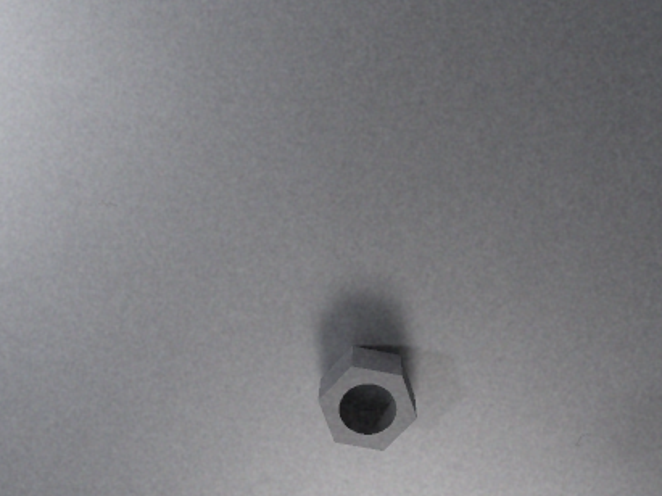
### Please give distance of the nut @ 368,422 from the spot at pixel 561,347.
3.9 cm.

### Next, the distance between the spot at pixel 445,129 and the spot at pixel 562,10.
2.8 cm.

### Estimate the camera's range to the nut @ 368,422.
16.6 cm.

### I'd like to know the distance between the spot at pixel 2,52 and the spot at pixel 521,313.
10.2 cm.

### How far is the spot at pixel 561,347 from where the picture was taken?
16.4 cm.

### If I'm looking through this camera, how far away is the spot at pixel 2,52?
15.0 cm.

### Compute the depth of the spot at pixel 521,313 in camera coordinates.
16.2 cm.

